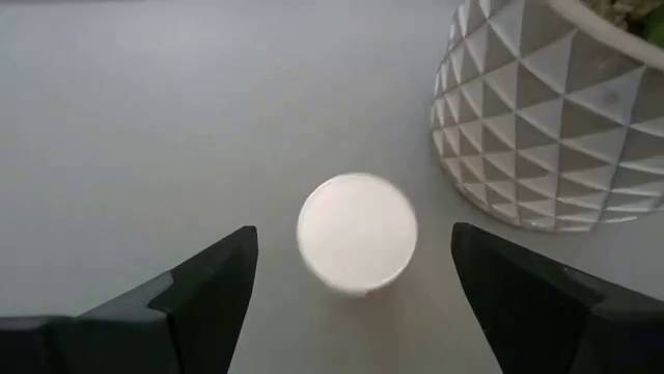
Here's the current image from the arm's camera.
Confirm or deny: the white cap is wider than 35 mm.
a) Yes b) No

a

